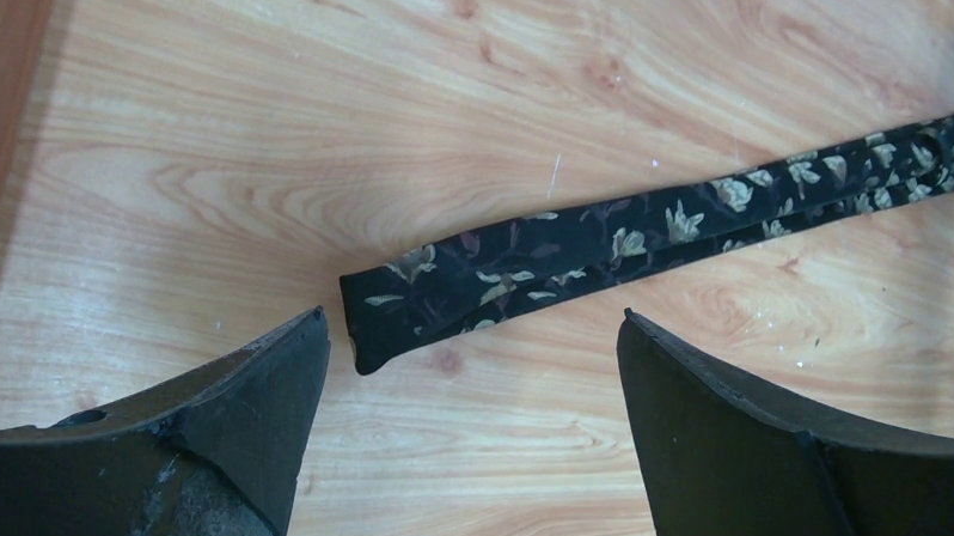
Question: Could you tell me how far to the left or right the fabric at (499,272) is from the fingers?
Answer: Right by 11 mm.

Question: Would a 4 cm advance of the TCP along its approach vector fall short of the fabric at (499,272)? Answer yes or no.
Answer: Yes.

